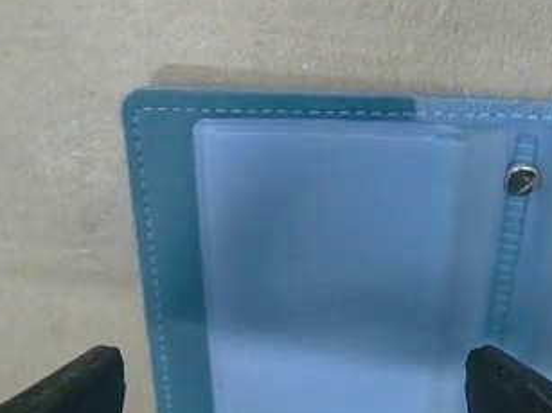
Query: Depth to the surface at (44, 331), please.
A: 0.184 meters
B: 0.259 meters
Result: A
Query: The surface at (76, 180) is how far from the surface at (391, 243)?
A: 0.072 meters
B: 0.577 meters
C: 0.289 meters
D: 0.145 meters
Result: A
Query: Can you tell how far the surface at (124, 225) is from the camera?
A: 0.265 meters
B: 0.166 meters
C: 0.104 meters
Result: B
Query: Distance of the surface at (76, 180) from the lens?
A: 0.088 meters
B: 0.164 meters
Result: B
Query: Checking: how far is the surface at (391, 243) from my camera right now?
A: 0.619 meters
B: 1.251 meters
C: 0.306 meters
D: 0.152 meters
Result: D
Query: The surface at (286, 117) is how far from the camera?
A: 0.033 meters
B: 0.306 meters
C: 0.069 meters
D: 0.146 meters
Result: D
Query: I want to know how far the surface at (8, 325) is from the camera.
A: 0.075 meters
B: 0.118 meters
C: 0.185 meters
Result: C
